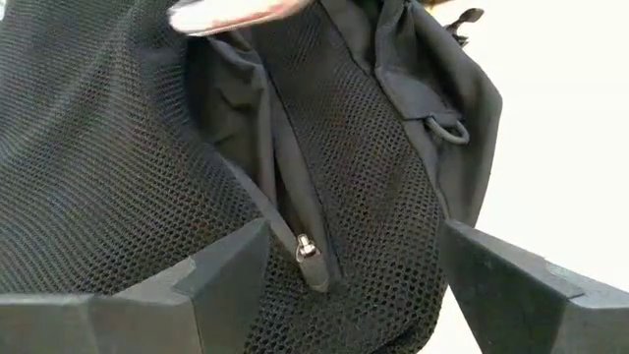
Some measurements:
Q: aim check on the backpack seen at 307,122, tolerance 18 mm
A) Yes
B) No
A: B
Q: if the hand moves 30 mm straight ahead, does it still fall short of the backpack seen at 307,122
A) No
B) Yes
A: B
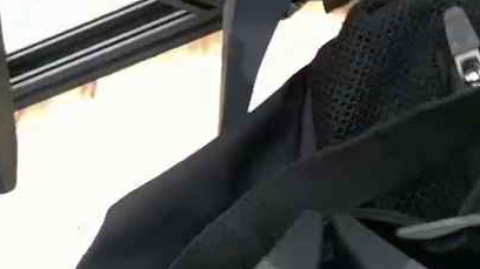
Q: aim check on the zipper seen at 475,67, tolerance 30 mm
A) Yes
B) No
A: B
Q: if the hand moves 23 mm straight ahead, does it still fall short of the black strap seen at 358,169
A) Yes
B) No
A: B
